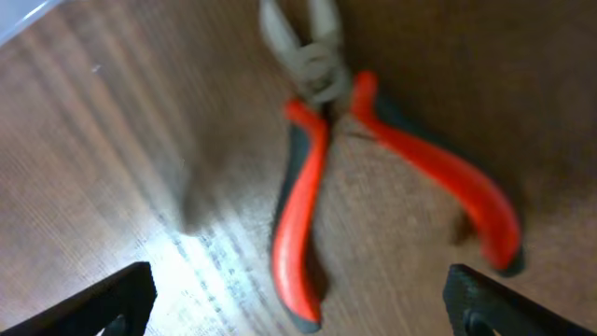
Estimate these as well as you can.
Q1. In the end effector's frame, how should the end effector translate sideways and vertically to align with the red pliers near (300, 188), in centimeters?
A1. 0.2 centimeters right, then 2.7 centimeters up

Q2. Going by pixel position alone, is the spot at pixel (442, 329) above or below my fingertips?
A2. below

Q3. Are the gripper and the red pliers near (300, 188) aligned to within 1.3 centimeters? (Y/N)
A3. N

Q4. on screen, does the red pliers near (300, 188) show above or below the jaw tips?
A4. above

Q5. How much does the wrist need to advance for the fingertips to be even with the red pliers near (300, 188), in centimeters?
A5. 1.0 centimeters

